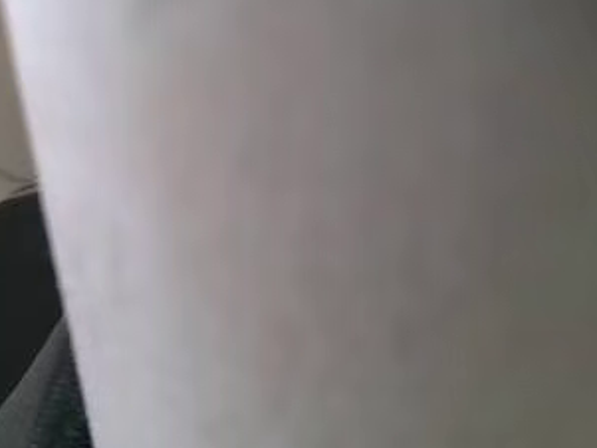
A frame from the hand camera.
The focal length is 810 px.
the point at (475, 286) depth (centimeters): 5
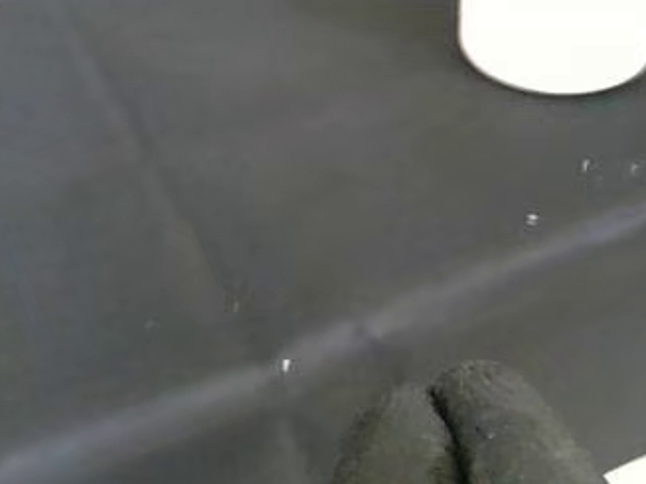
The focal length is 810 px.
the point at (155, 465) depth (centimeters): 19
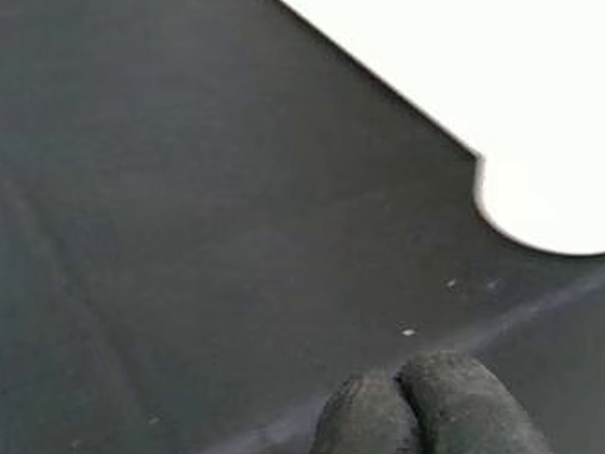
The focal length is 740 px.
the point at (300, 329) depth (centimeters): 22
